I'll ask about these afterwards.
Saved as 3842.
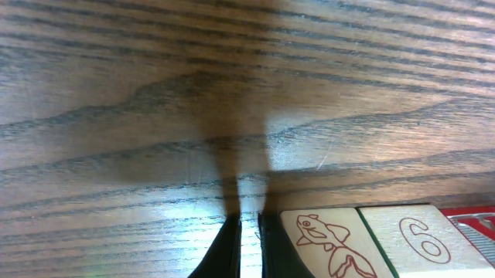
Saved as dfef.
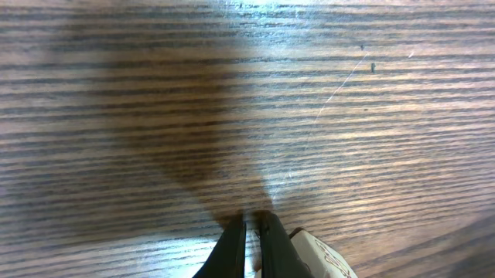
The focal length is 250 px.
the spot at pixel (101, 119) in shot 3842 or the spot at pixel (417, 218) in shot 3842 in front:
The spot at pixel (101, 119) in shot 3842.
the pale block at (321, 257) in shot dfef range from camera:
91 mm.
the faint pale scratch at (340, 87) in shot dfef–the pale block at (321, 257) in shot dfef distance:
61 mm.
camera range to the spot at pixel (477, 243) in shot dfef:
128 mm.
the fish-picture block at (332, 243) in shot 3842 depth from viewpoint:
83 mm.
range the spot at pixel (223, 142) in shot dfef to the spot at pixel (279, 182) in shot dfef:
26 mm.
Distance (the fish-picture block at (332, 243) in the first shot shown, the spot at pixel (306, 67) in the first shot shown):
58 mm.
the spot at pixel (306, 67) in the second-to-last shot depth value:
65 mm.
